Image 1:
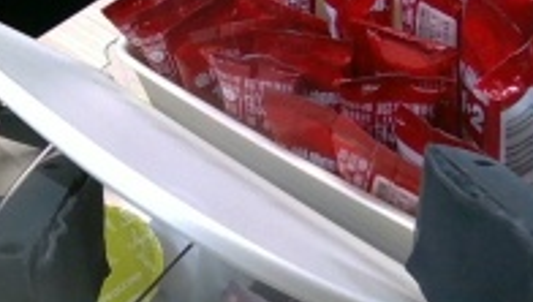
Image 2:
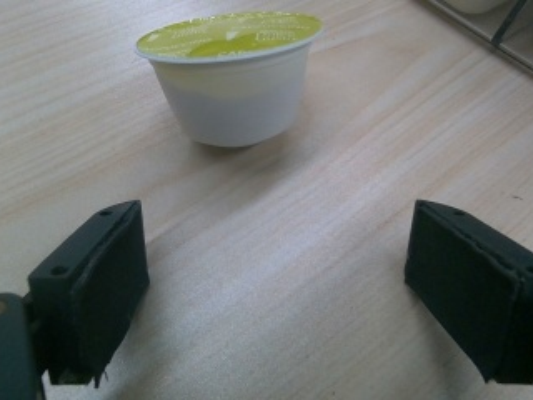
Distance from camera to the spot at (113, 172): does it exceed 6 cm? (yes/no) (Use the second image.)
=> Yes.
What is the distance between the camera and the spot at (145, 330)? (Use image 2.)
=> 10.0 cm.
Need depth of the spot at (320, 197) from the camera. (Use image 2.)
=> 12.5 cm.
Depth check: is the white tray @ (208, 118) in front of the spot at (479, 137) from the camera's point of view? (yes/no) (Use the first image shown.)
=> No.
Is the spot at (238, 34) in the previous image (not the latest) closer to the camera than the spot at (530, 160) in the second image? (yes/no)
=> No.
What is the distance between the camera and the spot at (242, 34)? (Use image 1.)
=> 16.8 cm.
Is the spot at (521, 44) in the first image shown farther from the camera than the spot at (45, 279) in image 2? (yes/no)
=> Yes.
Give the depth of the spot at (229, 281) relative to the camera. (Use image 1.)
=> 16.5 cm.
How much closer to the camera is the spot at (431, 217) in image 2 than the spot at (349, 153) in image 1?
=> 5.5 cm.
